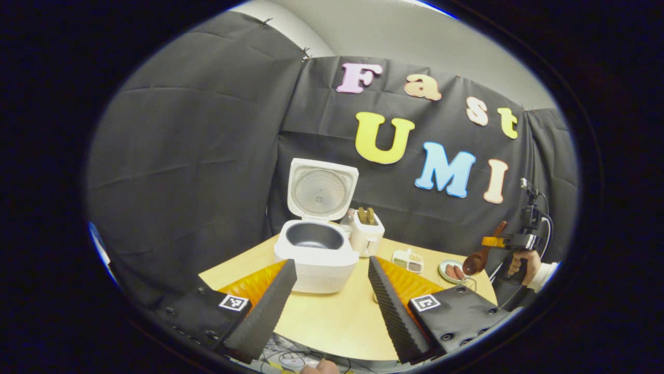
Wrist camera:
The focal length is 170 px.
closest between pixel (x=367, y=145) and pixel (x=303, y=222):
pixel (x=303, y=222)
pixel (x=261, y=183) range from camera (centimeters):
107.4
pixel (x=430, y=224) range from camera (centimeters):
89.4
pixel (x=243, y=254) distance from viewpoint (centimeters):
56.8
